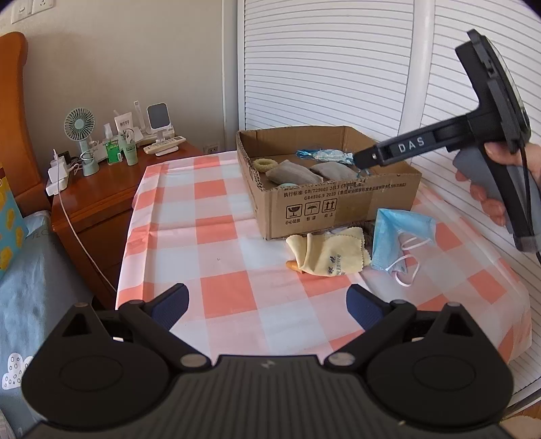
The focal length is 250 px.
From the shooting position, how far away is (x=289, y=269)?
0.30 metres

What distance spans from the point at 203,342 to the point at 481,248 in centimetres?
43.4

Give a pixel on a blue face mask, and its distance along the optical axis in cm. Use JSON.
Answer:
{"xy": [396, 236], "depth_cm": 30.2}

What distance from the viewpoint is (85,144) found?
58.9cm

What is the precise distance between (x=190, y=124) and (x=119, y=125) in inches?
18.05

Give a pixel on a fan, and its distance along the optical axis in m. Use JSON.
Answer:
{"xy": [81, 135], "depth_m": 0.564}

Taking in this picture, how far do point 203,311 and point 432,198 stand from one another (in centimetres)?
45.2

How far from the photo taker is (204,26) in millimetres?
761

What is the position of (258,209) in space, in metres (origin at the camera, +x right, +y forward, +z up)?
(-0.011, 0.324, 0.023)

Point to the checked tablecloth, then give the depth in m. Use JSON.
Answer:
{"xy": [216, 236], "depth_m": 0.341}

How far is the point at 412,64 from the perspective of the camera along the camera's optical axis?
406mm

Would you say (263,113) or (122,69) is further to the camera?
(263,113)

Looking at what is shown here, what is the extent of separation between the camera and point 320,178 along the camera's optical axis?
0.40 m

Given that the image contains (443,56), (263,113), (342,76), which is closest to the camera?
(443,56)

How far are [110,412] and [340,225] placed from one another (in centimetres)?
34.4

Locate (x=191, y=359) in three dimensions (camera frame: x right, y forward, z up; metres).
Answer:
(-0.020, 0.059, -0.035)

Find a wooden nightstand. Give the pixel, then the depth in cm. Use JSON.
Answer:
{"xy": [101, 199], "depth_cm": 51.8}

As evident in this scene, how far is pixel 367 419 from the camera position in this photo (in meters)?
0.04

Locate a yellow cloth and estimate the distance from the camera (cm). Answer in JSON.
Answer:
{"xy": [330, 255], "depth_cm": 29.2}

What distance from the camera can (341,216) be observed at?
1.100ft

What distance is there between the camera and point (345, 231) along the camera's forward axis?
0.32m

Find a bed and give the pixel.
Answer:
(30, 287)

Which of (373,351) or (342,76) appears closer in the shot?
(373,351)
